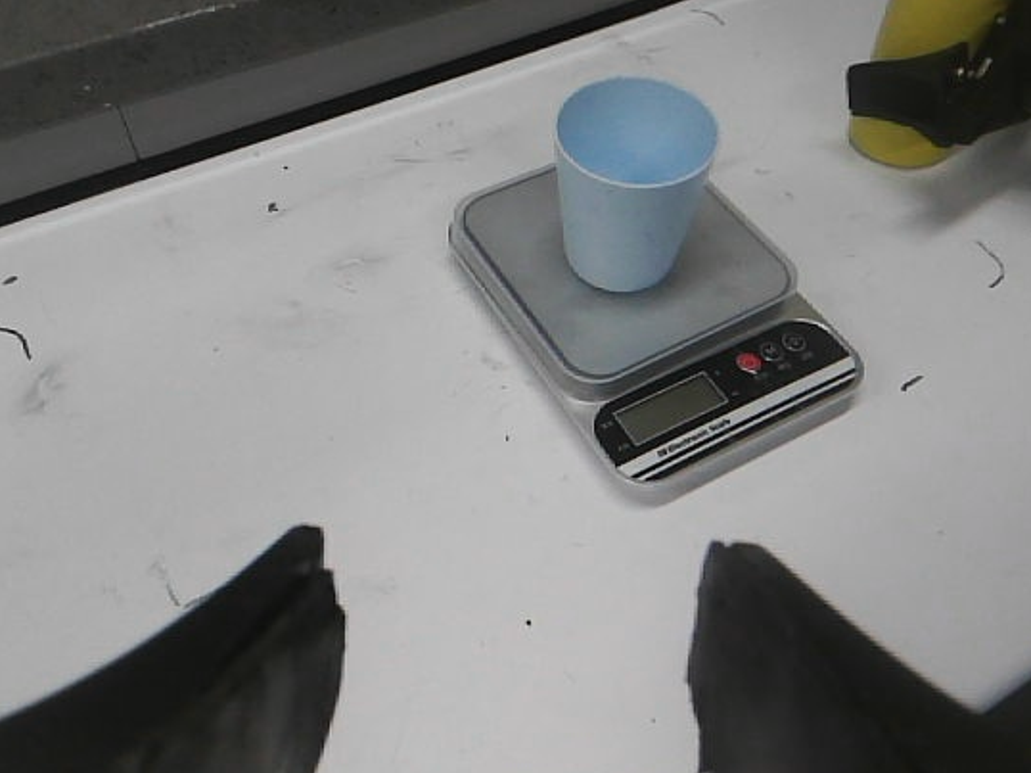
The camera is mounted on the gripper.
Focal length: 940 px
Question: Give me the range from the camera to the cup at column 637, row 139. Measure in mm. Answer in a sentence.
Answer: The estimated depth of the cup at column 637, row 139 from the camera is 463 millimeters.

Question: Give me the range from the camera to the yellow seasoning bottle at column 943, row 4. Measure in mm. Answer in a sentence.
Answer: The estimated depth of the yellow seasoning bottle at column 943, row 4 from the camera is 506 millimeters.

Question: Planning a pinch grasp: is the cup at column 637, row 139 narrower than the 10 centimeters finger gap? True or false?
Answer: True.

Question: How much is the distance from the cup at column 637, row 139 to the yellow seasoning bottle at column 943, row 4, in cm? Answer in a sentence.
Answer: The yellow seasoning bottle at column 943, row 4 lies at a distance from the cup at column 637, row 139 of about 19.1 centimeters.

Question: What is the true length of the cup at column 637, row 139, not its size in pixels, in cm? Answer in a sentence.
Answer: Measured along its longest side, the cup at column 637, row 139 is about 10.1 centimeters.

